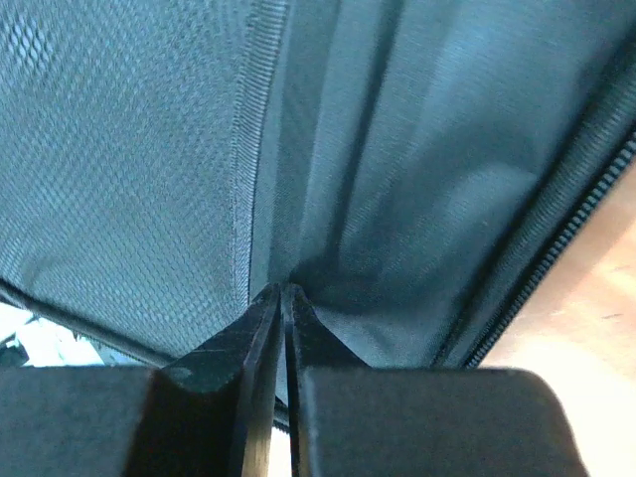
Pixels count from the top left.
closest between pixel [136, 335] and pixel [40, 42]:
pixel [40, 42]
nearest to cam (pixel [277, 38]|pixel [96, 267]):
pixel [277, 38]
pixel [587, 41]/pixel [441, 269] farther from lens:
pixel [441, 269]
